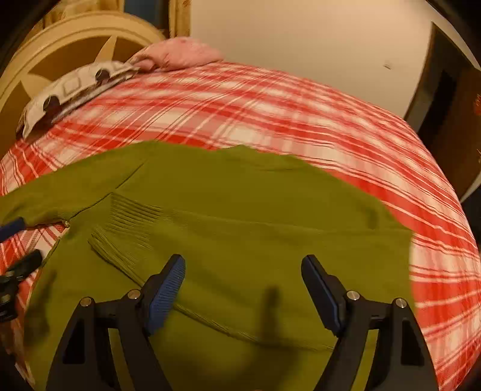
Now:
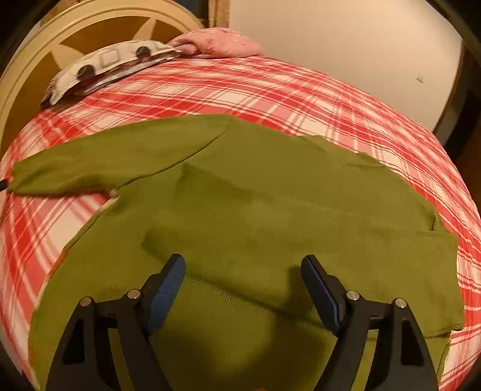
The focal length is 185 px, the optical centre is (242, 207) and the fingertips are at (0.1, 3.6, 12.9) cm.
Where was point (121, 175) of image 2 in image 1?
[70, 209]
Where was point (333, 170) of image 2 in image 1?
[253, 178]
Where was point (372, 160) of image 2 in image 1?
[297, 161]
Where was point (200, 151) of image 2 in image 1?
[126, 180]
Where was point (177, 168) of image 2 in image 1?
[108, 198]
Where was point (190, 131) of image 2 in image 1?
[122, 162]
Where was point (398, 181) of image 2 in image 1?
[326, 179]
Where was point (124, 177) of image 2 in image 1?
[72, 210]
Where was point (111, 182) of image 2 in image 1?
[65, 215]
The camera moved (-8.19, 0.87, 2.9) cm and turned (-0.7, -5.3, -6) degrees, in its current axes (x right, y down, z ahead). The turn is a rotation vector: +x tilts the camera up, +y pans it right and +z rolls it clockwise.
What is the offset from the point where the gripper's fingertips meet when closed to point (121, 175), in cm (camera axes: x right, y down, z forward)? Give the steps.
Same point in image 1: (70, 209)
Lens distortion: too large to triangulate
Depth by eye ≈ 13.9 cm
Right of the camera ≈ -10.9 cm
Down from the camera ≈ -2.9 cm
From the fingertips = (right, down, depth) − fingertips = (-10.9, -2.9, 13.9) − (0.1, 3.6, 12.9) = (-11.0, -6.5, 1.0) cm
Between the fingers? no
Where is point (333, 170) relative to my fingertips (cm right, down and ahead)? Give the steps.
Same point in image 1: (253, 178)
Lens distortion: too large to triangulate
Depth by eye ≈ 19.7 cm
Right of the camera ≈ 10.8 cm
Down from the camera ≈ -4.4 cm
From the fingertips = (right, down, depth) − fingertips = (10.8, -4.4, 19.7) − (0.1, 3.6, 12.9) = (10.7, -8.0, 6.8) cm
Between the fingers? no
